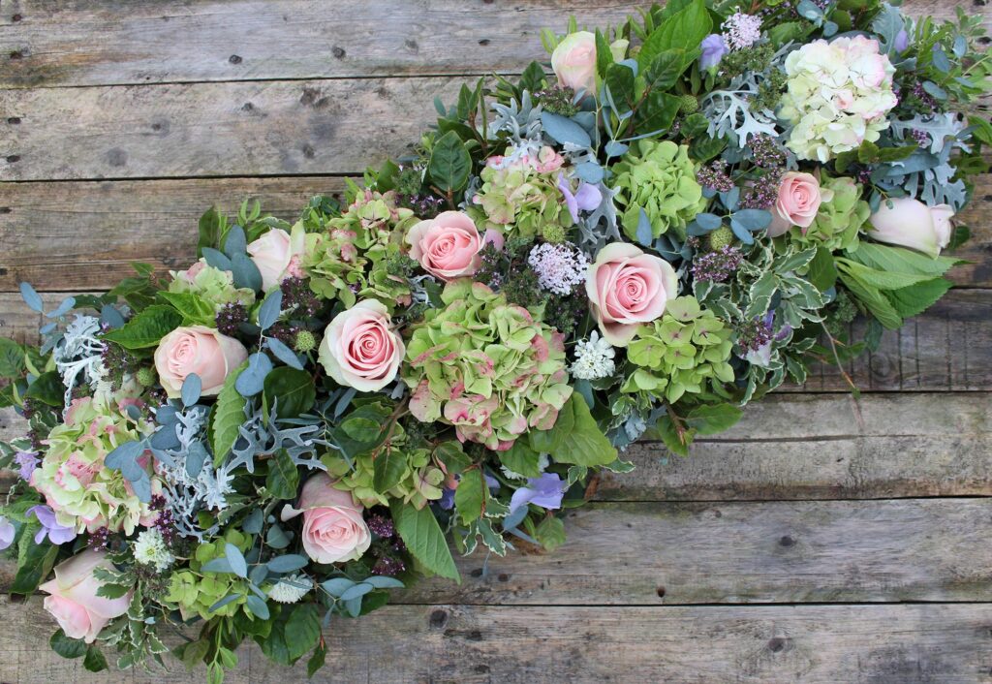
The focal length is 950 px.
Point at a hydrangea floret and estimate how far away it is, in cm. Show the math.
Position in the image: (486, 366)
Opposite edges: (418, 325), (555, 416)
Size in the image = sqrt((555 - 418)**2 + (416 - 325)**2) = 164 px
Real size ~ 12.1 cm
Depth = focal length * real size / size in the image = 950 * 12.1 / 164 = 70.1 cm
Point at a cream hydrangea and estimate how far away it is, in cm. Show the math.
Position in the image: (836, 96)
Opposite edges: (799, 158), (870, 39)
Size in the image = sqrt((870 - 799)**2 + (158 - 39)**2) = 139 px
Real size ~ 10.7 cm
Depth = focal length * real size / size in the image = 950 * 10.7 / 139 = 73.1 cm
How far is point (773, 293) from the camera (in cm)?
74.3
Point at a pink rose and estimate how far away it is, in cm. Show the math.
Position in the image: (628, 290)
Opposite edges: (607, 340), (643, 252)
Size in the image = sqrt((643 - 607)**2 + (340 - 252)**2) = 95 px
Real size ~ 7.1 cm
Depth = focal length * real size / size in the image = 950 * 7.1 / 95 = 71.0 cm
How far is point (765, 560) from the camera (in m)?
0.869
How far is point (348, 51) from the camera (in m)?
0.926
